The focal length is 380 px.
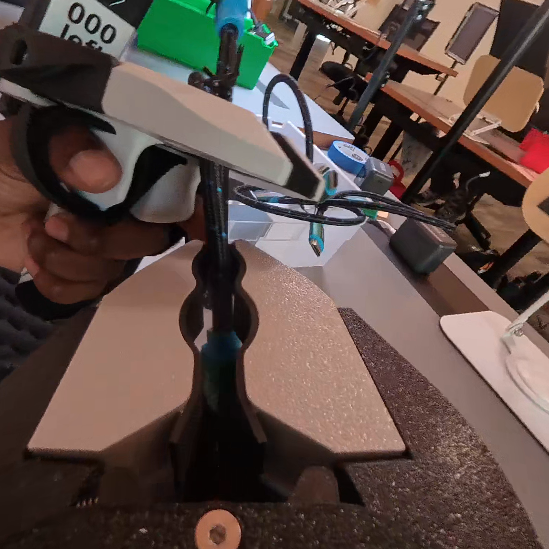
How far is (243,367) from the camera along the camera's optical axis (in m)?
0.079

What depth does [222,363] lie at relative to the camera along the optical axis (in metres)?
0.119

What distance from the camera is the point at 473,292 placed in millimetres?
646

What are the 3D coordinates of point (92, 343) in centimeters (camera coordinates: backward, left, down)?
(-8.0, 4.1, 1.5)

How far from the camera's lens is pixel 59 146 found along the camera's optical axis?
0.382 feet

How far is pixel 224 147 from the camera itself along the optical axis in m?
0.095

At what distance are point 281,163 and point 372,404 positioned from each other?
0.058m

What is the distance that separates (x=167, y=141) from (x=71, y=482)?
81 millimetres

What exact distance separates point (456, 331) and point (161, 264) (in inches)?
19.82

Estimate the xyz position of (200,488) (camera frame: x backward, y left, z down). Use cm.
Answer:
(-21.1, 4.3, 11.8)

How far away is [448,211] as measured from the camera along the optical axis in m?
2.548

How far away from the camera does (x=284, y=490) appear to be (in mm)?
257

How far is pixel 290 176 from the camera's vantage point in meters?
0.113

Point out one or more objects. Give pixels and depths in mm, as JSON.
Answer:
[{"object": "small dark grey box", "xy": [421, 248], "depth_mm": 601}, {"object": "green bin", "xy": [193, 35], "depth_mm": 783}, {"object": "white tray", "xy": [287, 233], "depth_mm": 412}, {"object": "blue tape roll", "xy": [347, 153], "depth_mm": 827}]
